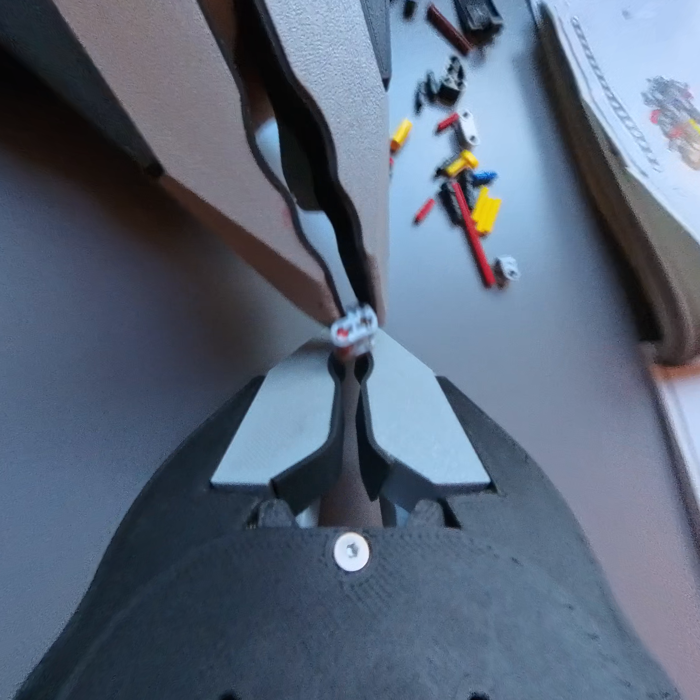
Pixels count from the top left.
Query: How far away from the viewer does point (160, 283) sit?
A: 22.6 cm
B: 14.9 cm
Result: B: 14.9 cm
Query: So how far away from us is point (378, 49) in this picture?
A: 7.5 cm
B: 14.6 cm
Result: A: 7.5 cm
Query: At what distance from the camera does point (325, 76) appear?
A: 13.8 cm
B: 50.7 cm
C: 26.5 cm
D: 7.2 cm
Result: D: 7.2 cm
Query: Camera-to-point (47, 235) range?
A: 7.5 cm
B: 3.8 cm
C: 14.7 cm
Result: C: 14.7 cm
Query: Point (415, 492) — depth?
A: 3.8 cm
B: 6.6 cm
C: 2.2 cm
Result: B: 6.6 cm
